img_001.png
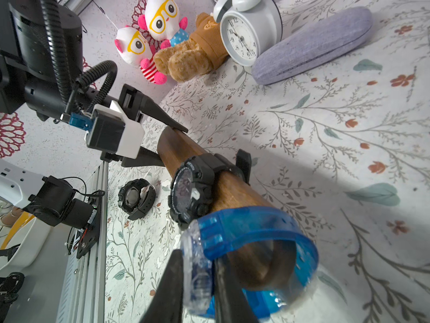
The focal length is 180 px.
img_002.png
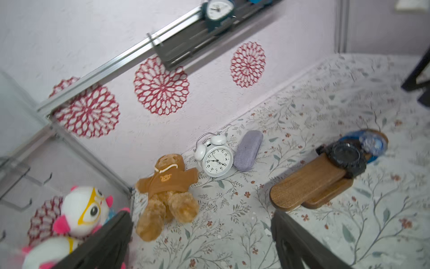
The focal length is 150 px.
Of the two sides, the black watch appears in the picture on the right.
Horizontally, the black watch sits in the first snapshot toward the left.
